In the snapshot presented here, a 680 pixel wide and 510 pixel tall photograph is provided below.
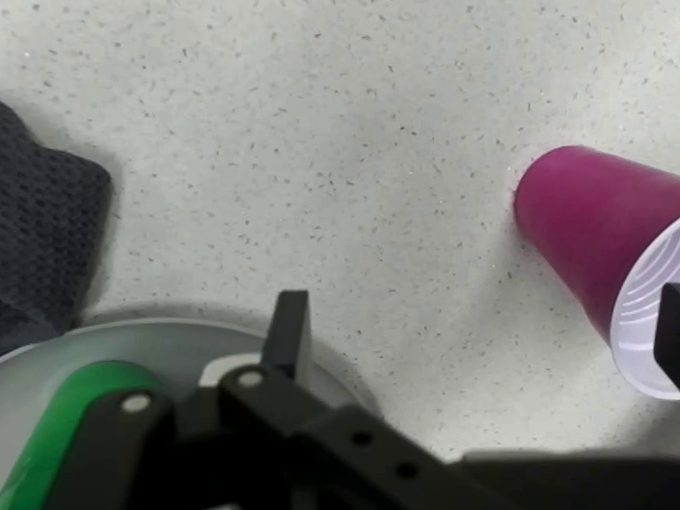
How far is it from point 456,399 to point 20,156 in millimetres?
273

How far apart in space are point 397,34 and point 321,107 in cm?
4.8

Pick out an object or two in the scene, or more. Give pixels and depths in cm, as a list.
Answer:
- upright magenta cup (586, 221): 26.8 cm

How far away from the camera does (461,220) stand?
1.121 ft

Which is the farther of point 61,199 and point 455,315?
point 455,315

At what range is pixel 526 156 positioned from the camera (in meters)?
0.33

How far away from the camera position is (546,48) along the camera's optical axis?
310 mm

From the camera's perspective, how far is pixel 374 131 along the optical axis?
31.0 centimetres

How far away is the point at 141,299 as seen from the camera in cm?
32.2

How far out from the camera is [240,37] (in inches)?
10.97

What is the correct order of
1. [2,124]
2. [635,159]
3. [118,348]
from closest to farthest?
1. [2,124]
2. [118,348]
3. [635,159]

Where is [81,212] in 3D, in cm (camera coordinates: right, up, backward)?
(-10.5, 1.7, -26.7)

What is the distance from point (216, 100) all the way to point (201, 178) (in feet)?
0.12

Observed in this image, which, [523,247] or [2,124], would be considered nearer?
[2,124]

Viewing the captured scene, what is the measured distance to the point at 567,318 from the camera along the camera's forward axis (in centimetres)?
38.7

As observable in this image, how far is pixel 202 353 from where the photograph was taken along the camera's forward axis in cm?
33.6

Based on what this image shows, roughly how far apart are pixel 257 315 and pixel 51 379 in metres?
0.10

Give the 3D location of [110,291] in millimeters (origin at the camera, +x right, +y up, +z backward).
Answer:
(-110, -17, -317)
